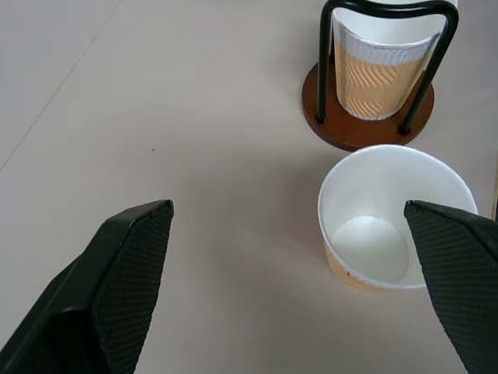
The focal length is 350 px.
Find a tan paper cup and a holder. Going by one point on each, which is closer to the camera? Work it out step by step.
Tan paper cup: at (364, 193), depth ≈ 22.0 cm
Holder: at (349, 133), depth ≈ 27.4 cm
Depths: 22.0 < 27.4
Closer to the camera: tan paper cup
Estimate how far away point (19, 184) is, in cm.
30.9
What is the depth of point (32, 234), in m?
0.287
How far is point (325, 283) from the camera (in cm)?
23.6
